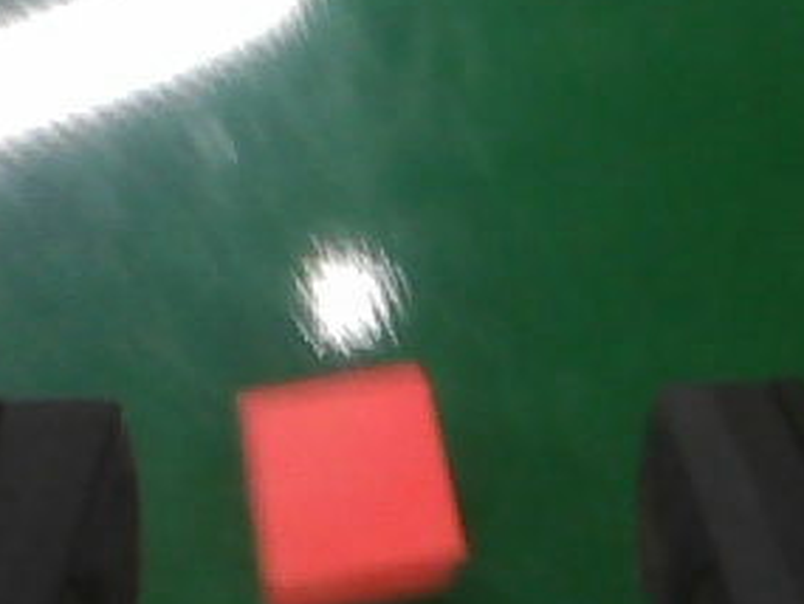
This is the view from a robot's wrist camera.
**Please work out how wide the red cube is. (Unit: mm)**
38 millimeters

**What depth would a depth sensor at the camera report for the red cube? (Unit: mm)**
260 millimeters

